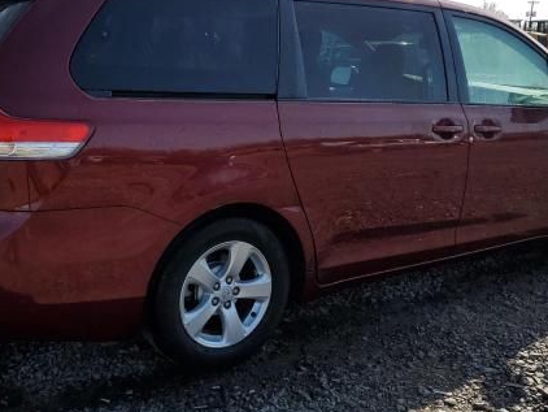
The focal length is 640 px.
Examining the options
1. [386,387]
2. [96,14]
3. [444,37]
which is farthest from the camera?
[444,37]

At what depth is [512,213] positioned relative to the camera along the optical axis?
4.11 meters

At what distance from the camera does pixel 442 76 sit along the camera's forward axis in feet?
12.1

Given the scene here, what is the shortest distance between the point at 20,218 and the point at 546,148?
3312mm

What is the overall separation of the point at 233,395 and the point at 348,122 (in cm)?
141

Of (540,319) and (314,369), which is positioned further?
(540,319)

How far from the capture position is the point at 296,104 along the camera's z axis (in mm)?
3007

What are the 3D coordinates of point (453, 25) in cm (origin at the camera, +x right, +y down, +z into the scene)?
(106, -107, 378)

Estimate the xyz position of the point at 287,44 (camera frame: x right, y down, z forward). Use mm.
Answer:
(65, -768, 3035)

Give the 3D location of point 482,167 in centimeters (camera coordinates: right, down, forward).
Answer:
(123, -23, 382)

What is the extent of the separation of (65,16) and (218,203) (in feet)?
3.19

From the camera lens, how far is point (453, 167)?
3.66 m

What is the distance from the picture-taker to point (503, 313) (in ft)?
12.5

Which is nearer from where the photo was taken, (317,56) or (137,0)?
(137,0)

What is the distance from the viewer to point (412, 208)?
3.54 meters

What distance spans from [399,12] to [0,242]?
243 cm

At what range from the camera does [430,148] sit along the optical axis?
11.5 feet

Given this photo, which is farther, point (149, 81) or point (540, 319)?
point (540, 319)

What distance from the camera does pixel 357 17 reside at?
336cm

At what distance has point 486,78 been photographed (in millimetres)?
3938

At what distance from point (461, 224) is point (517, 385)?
1076 mm

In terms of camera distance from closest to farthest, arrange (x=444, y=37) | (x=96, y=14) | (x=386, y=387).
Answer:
1. (x=96, y=14)
2. (x=386, y=387)
3. (x=444, y=37)

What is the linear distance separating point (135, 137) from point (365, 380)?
1561mm
